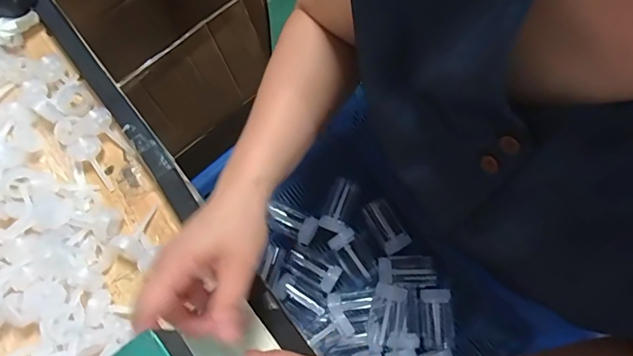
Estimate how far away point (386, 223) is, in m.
0.509
